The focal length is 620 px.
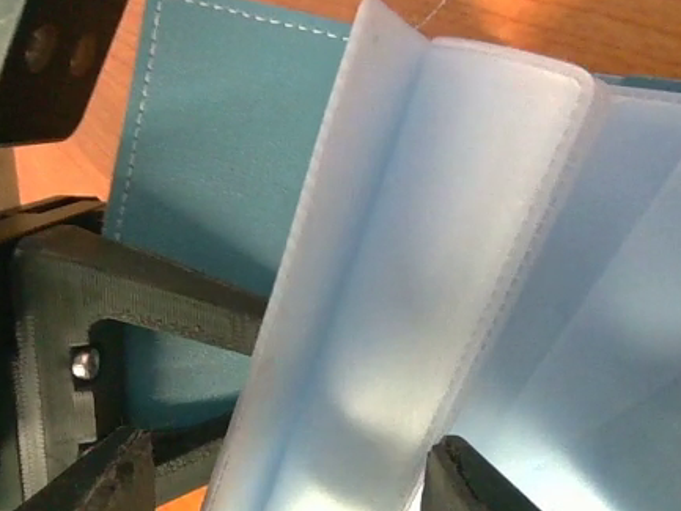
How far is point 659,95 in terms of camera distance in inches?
4.01

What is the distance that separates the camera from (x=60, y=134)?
13.8 centimetres

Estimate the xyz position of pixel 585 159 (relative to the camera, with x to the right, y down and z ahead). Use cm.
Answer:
(4.1, -1.6, 10.7)

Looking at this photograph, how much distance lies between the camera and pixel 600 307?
4.25 inches

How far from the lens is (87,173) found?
0.290m

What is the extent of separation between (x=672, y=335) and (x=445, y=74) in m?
0.055

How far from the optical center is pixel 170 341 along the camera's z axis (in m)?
0.132

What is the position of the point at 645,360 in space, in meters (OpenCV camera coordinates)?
(0.049, 0.017, 0.104)

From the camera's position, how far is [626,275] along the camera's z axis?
4.13 inches

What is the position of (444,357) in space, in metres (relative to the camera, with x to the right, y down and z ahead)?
(0.018, 0.018, 0.109)

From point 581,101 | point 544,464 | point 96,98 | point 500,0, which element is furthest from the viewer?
point 96,98

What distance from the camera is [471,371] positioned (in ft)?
0.354

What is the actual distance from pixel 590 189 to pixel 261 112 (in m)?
0.061

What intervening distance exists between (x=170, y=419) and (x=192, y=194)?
0.170 ft

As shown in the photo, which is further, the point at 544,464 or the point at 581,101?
the point at 544,464

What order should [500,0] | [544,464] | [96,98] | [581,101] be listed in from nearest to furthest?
[581,101] < [544,464] < [500,0] < [96,98]

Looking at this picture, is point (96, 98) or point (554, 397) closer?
point (554, 397)

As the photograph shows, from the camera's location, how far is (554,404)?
113 millimetres

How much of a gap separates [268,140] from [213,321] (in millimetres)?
37

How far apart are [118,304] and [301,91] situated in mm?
54

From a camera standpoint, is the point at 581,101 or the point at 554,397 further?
the point at 554,397

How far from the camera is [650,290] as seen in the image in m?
0.102

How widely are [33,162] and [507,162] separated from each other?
0.329 metres
